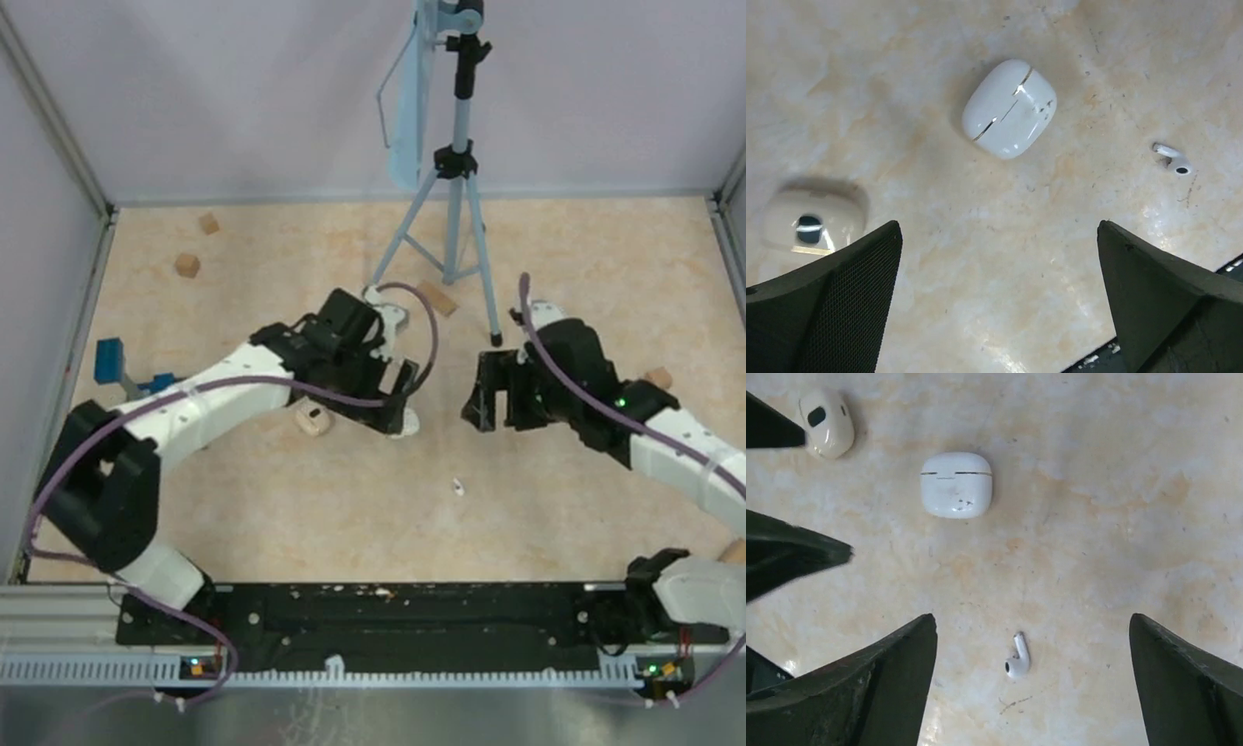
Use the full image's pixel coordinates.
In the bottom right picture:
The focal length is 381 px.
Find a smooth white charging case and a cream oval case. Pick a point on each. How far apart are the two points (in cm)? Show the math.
Smooth white charging case: at (956, 485), depth ≈ 25.5 cm
Cream oval case: at (827, 421), depth ≈ 29.2 cm
Gap in the image plane ≈ 12.4 cm
Depth gap = 29.2 − 25.5 = 3.7 cm
Distance = √(gap in the image plane² + depth gap²) = √(12.4² + 3.7²) = 12.9 cm
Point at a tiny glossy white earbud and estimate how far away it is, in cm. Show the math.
Position in the image: (1017, 656)
Edges: (1017, 632), (1017, 676)
Apparent size = 676 − 632 = 44 px
Physical size ≈ 3.1 cm
Depth = focal length × physical size ÷ apparent size = 381 × 3.1 ÷ 44 = 26.8 cm
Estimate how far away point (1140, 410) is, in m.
0.230
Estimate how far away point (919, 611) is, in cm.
30.7
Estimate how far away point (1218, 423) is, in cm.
21.5
